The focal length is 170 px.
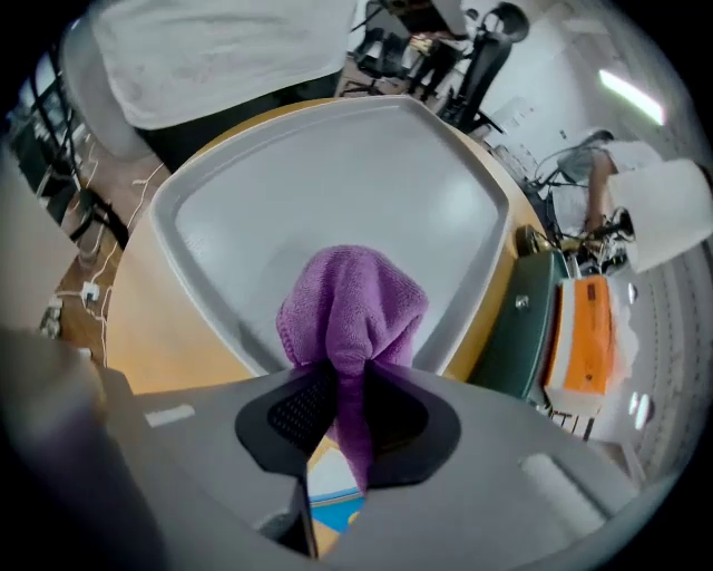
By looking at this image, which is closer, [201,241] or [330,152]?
[201,241]

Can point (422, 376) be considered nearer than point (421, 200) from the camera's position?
Yes

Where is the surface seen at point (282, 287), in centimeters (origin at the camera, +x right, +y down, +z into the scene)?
(-5.8, 0.4, 12.5)

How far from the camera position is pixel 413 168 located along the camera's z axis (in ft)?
0.611

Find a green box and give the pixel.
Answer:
[545, 323]

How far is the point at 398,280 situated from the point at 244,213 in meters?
0.139

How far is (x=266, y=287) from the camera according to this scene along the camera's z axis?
4.80 inches

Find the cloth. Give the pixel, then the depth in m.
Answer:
(352, 305), 0.100 m

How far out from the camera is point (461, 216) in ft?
0.636

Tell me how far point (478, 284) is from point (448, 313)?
53 millimetres

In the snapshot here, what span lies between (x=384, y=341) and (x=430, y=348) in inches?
2.74

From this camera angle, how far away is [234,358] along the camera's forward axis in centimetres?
10.9

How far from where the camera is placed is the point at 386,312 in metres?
0.105

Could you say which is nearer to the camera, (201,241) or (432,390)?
(432,390)

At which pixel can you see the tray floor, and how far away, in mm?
(323,167), 152 mm

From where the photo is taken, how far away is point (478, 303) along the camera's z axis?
0.149 meters

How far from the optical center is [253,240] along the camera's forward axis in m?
0.124

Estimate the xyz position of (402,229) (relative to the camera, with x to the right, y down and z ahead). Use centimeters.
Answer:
(4.8, -5.4, 16.3)

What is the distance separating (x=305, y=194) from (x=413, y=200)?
0.387ft

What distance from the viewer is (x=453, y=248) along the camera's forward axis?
0.178m
